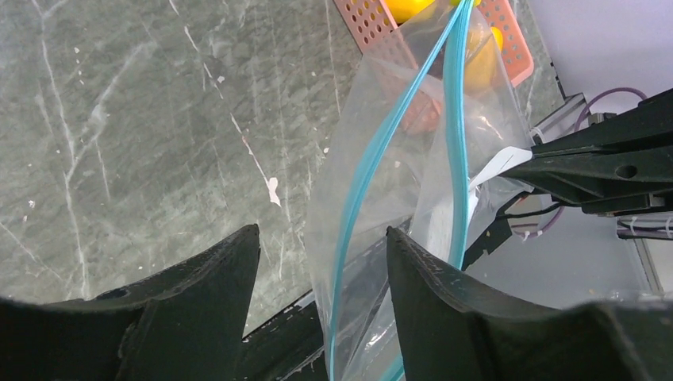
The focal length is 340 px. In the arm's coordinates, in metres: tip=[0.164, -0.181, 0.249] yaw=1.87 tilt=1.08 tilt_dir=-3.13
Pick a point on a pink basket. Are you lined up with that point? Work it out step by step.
Pink basket: pixel (367, 17)
Going straight down, the gripper lands at: (223, 233)
Error right in the picture ≈ 0.142 m
Error up in the picture ≈ 0.254 m
Picture right, in the arm's axes = (cos(yaw), sin(yaw)) = (cos(1.87), sin(1.87)) = (-0.295, 0.956)
Picture up, in the arm's axes = (-sin(yaw), cos(yaw)) = (-0.956, -0.295)
Move = error right × picture right + error up × picture up = 0.142 × (-0.295, 0.956) + 0.254 × (-0.956, -0.295) = (-0.285, 0.061) m
Target = tip + move = (0.164, -0.181) + (-0.285, 0.061) = (-0.121, -0.120) m
Length of the move = √((-0.285)² + 0.061²) = 0.291 m
Lined up (within 0.02 m)? 0.291 ≥ 0.02, so no
